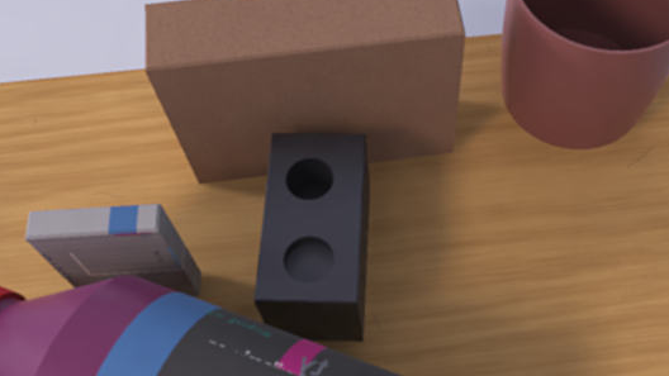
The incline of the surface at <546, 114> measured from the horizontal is 85 deg.
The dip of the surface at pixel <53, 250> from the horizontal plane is 90 deg.
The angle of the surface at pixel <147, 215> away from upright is 90 deg.
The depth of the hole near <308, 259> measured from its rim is 5 millimetres.
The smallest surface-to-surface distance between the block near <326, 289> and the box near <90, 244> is 27 millimetres.
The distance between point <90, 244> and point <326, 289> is 73 millimetres.
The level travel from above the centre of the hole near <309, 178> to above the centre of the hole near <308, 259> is 29 millimetres.
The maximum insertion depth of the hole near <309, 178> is 18 millimetres.
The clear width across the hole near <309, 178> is 16 millimetres.
